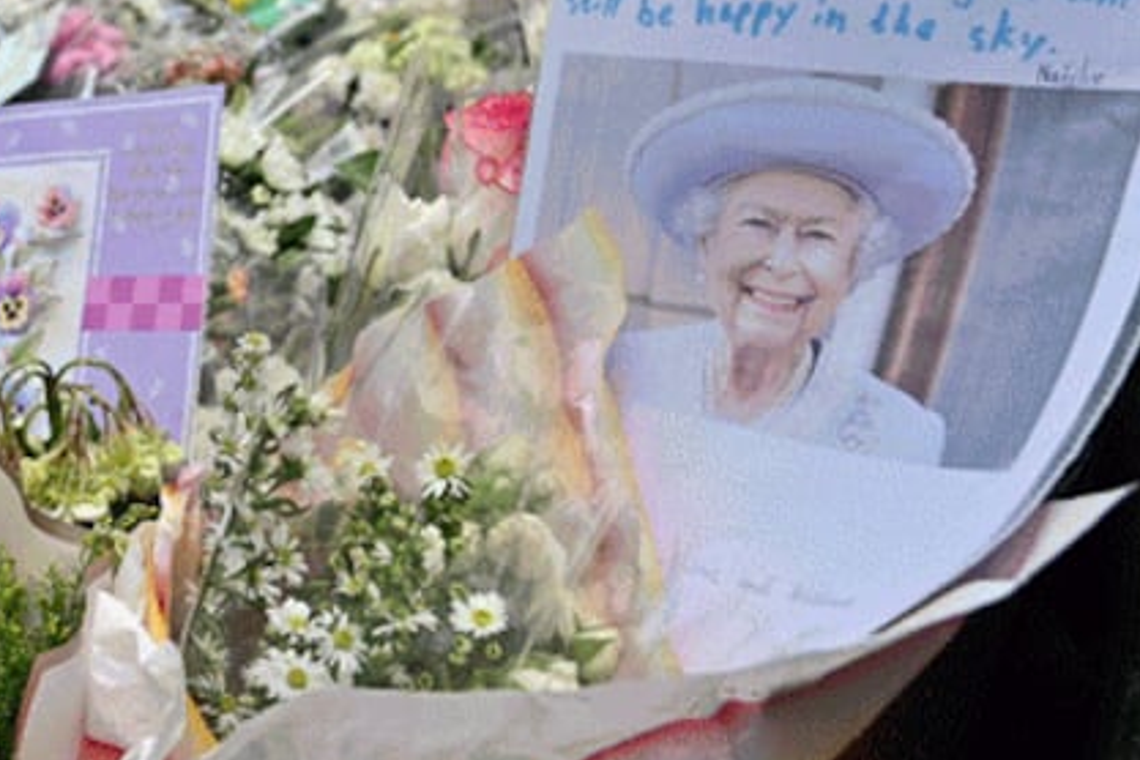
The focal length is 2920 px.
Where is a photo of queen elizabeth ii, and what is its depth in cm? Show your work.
Position in the image: (840, 247)
Endpoints: (528, 198), (1092, 280)
Size in pixels = sqrt((1092 - 528)**2 + (280 - 198)**2) = 570 px
True size ~ 17.7 cm
Distance from the camera = focal length * true size / size in pixels = 2920 * 17.7 / 570 = 90.7 cm
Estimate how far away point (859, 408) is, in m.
0.891
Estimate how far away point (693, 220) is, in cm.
93.1
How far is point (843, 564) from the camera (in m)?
0.872
